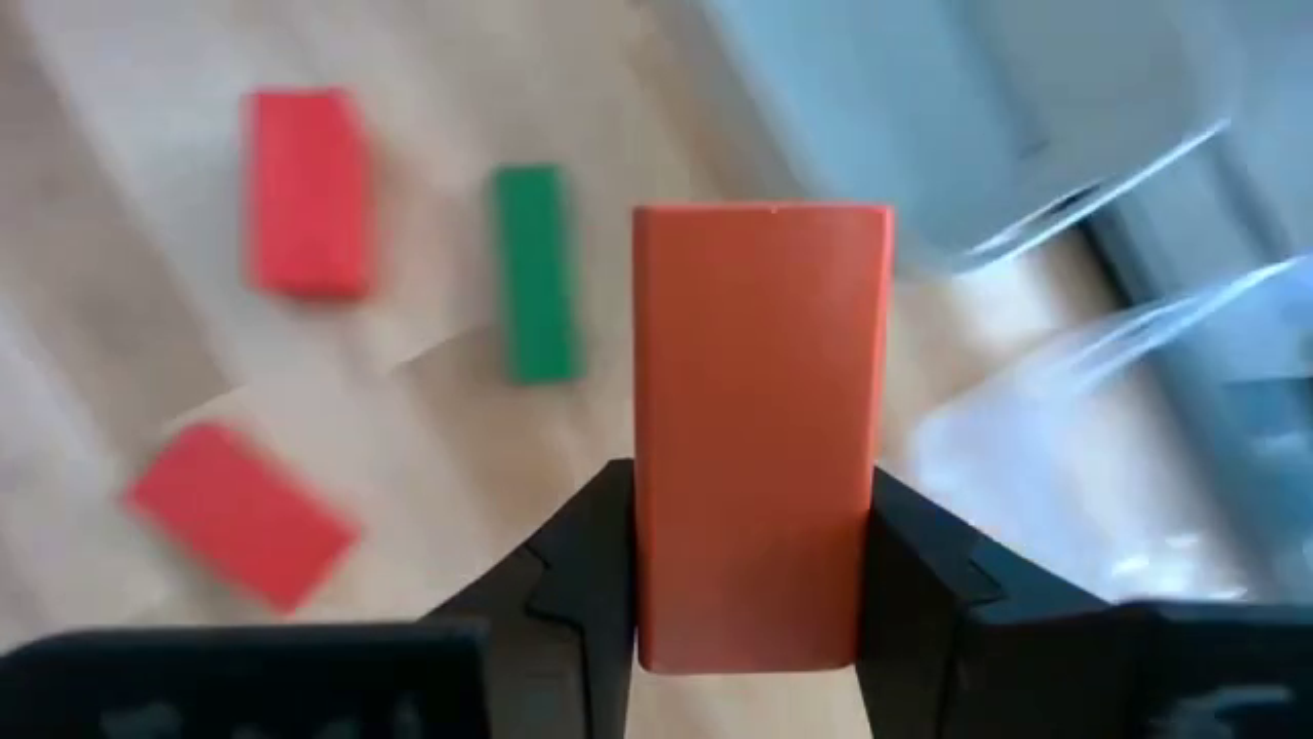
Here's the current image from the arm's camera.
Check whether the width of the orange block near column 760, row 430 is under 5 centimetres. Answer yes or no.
yes
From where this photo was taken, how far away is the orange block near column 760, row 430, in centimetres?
7.7 centimetres
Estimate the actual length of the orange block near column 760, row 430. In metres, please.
0.058 metres
